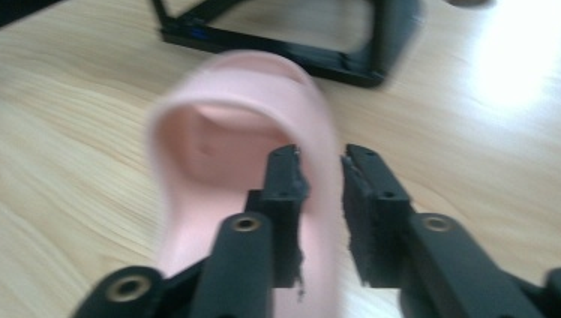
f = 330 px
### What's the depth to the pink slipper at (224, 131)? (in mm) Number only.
230

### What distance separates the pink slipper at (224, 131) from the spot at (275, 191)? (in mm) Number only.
157

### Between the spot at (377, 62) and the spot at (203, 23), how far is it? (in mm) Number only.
225

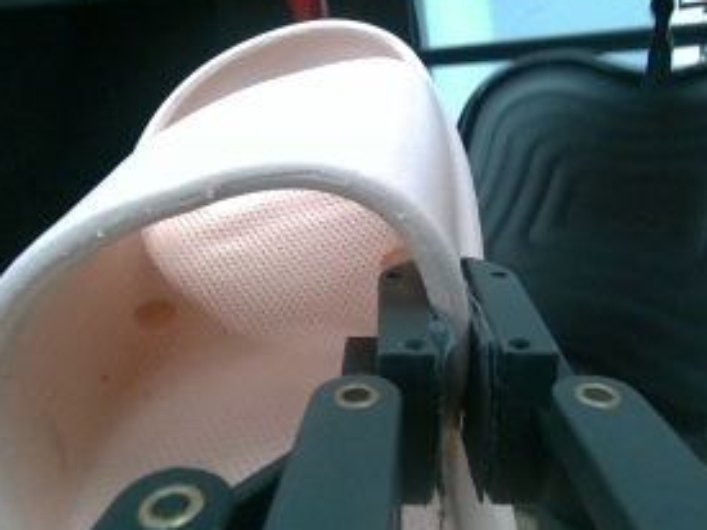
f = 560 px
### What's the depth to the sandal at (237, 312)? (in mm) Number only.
168

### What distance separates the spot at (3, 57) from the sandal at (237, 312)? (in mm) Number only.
1089

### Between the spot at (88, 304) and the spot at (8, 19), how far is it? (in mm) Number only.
1118

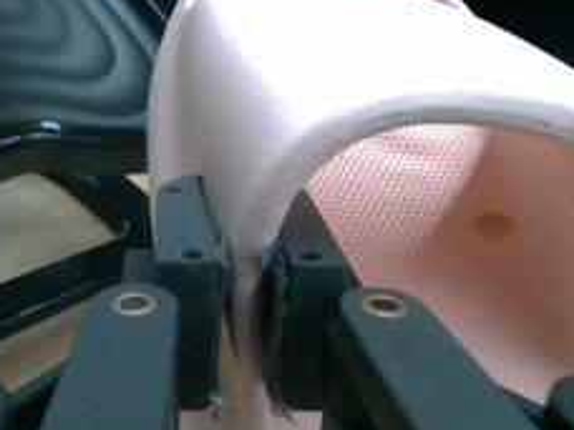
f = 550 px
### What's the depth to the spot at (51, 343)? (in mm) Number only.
279

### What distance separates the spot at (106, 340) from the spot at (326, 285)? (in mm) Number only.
34

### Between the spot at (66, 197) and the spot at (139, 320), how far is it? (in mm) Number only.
352

